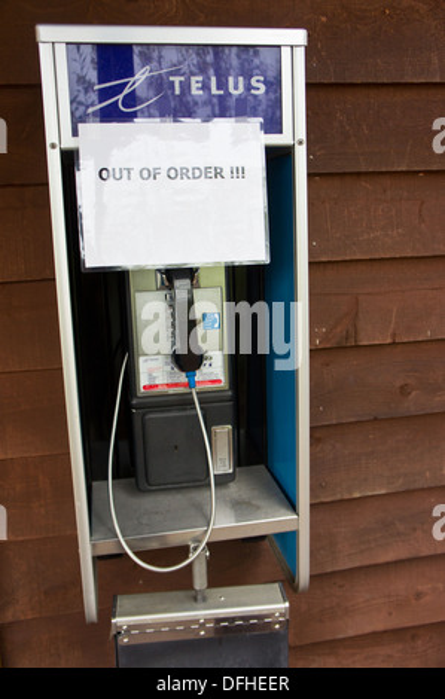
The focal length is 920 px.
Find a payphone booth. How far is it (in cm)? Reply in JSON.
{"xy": [180, 302], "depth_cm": 149.6}
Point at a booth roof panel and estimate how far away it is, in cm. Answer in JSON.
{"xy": [167, 36], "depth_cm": 136.7}
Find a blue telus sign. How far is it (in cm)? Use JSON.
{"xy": [174, 82], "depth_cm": 139.0}
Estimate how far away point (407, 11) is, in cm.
174.1
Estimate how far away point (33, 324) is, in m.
1.732
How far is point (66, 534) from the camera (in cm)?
183.2
